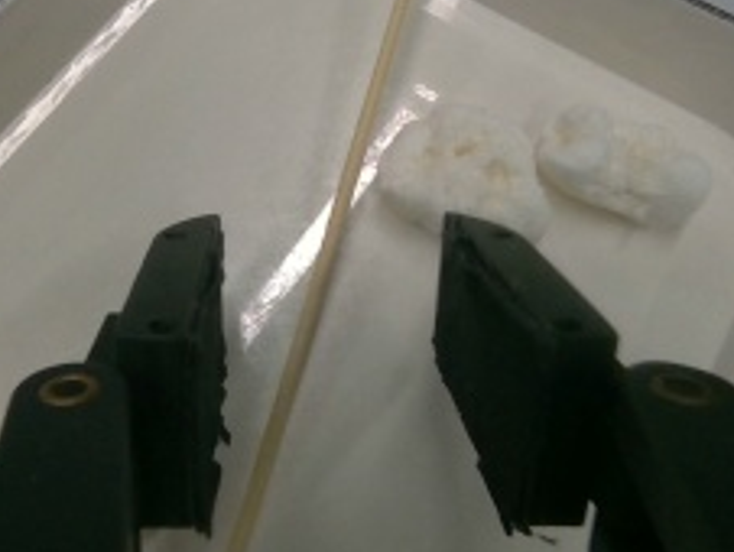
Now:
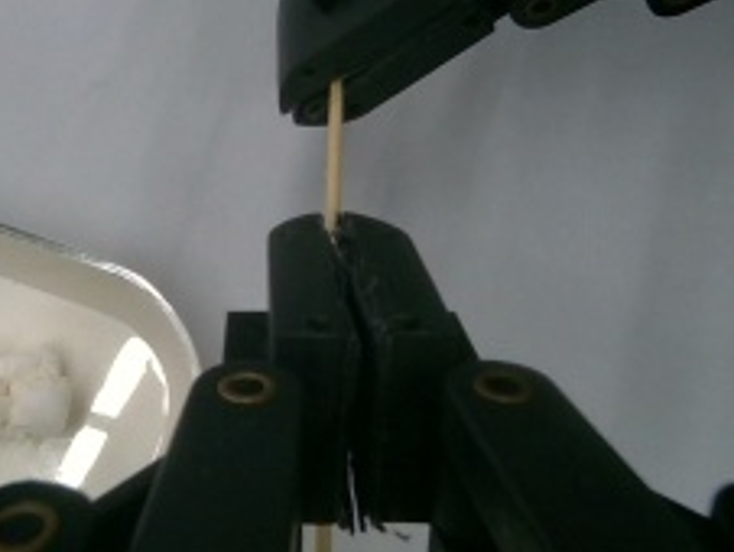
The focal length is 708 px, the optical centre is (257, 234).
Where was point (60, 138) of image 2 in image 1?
out of view
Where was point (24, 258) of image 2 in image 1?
[652, 27]
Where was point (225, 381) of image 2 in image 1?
on the gripper
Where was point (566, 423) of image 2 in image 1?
on the gripper
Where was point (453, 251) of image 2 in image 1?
out of view
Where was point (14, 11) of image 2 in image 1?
out of view
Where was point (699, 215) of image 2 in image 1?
out of view
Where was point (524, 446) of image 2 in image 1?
on the gripper
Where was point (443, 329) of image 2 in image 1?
on the gripper
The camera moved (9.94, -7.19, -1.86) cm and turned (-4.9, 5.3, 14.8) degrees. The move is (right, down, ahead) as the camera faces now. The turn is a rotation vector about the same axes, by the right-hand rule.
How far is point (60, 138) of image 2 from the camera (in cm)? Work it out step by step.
Match in image 1: out of view, so can't triangulate
Estimated depth ≈ 17.5 cm
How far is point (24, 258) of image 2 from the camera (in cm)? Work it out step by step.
Match in image 1: (652, 27)
Lens distortion: small
With the camera's turn undone = (652, 27) rotated by (4.9, -5.3, -14.8) degrees = (511, -116)
Shift in x = 511 - 24 = 487 px
Pixels from centre = 511 - 257 = 254 px
Depth = (focal length × move right - pixels from centre × move ahead) / shift = (708 × 9.94 - 254 × (-1.86)) / 487 = (7037.52 - (-472.44)) / 487 = 7509.96 / 487 = 15.4 cm
